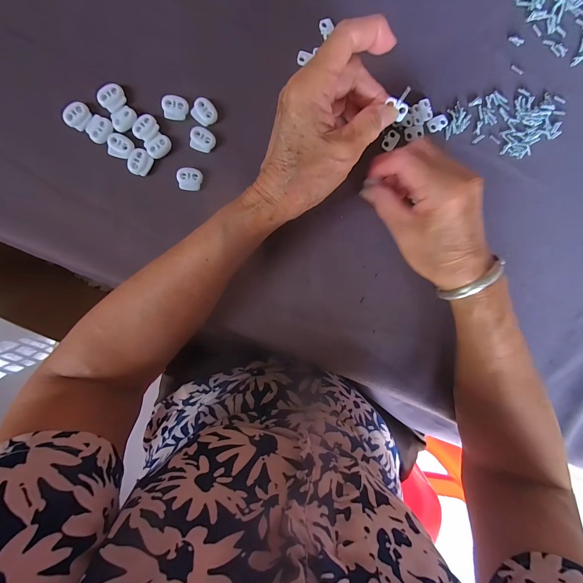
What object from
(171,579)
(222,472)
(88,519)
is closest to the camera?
(171,579)

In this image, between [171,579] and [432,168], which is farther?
[432,168]

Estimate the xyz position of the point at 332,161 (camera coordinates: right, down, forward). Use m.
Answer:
(0.028, -0.089, 0.195)

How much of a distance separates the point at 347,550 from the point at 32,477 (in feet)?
0.612

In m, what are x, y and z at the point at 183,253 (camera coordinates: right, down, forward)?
(-0.085, -0.030, 0.226)

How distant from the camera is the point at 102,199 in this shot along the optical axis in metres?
0.264

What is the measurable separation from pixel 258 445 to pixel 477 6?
431 millimetres

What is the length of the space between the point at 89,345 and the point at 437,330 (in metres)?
0.312

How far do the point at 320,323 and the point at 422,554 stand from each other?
0.186 m

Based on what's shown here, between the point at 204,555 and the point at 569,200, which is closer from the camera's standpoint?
the point at 204,555

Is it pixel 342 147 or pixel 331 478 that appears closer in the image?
pixel 342 147

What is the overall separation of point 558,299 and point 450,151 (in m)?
0.198

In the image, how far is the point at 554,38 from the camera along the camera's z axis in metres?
0.270

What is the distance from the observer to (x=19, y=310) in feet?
2.227

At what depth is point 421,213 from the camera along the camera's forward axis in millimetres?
223

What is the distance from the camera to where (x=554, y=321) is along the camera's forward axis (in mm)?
312

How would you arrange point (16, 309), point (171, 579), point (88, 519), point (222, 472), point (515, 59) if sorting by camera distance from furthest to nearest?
point (16, 309) → point (515, 59) → point (222, 472) → point (88, 519) → point (171, 579)

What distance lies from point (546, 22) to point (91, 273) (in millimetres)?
490

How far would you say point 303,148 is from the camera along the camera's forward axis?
0.633ft

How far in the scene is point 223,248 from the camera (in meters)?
0.215

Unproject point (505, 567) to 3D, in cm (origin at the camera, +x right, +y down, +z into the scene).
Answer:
(15.9, 20.5, 21.5)

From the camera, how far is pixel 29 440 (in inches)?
7.01

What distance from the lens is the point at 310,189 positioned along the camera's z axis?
20.3 cm
